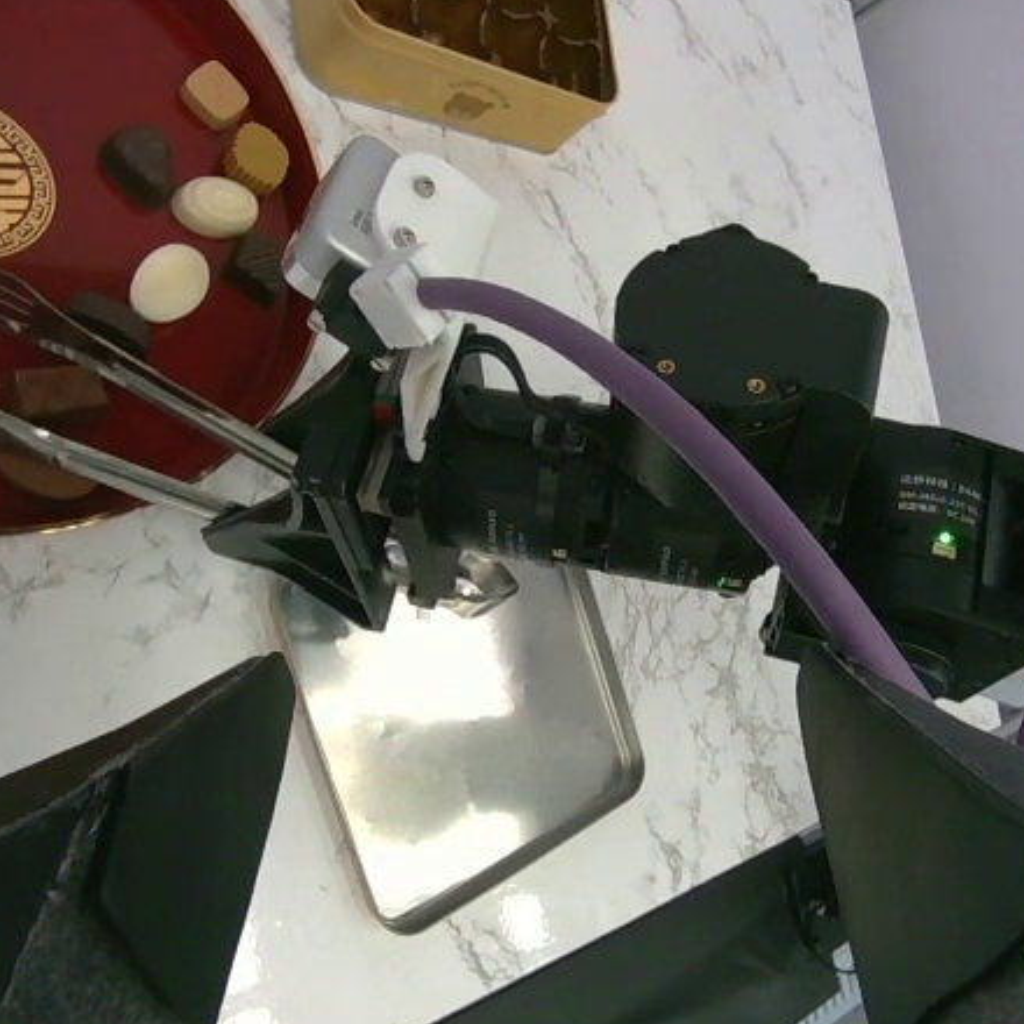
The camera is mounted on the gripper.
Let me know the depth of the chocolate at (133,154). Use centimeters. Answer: Approximately 39.1 cm.
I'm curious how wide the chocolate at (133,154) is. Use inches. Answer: Approximately 1.1 in.
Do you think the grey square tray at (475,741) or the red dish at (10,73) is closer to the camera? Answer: The red dish.
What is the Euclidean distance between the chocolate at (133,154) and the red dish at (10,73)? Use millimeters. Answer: Approximately 57 mm.
